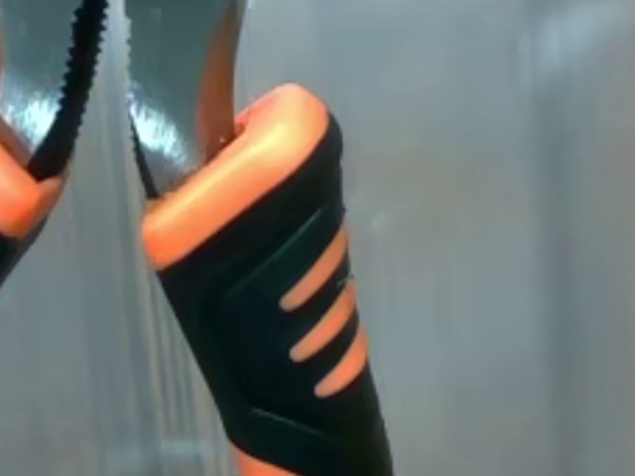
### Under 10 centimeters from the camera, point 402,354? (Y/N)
N

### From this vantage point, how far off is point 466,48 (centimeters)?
23.7 centimeters

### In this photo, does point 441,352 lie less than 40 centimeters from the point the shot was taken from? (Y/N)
Y

